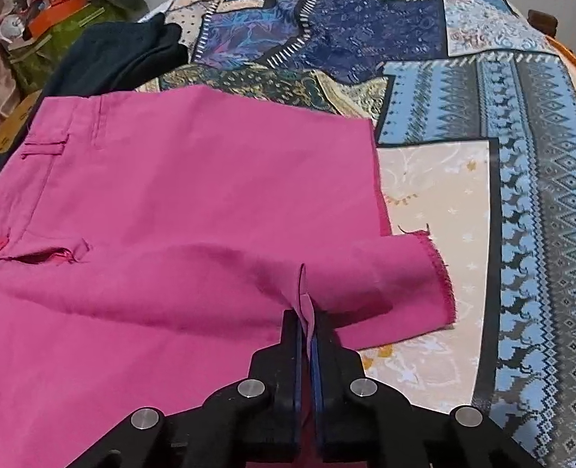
(1) What's the depth to the patchwork bedspread at (556,162)? Measure in centimetres. Number only.
Solution: 17.2
(2) If I drew a straight line from the pink pants at (135,206) to the patchwork bedspread at (556,162), how long would it be? Measure in centimetres. Number only.
Solution: 28.5
(3) Give the depth of the spot at (371,249) relative to the camera. Measure in centimetres. Number only.
Solution: 12.9
(4) Is the pink pants at (135,206) more distant from the camera than 50 cm?
Solution: Nope
(5) Am I right that the spot at (386,186) is closer to the camera than the spot at (75,328), or not?
Solution: Nope
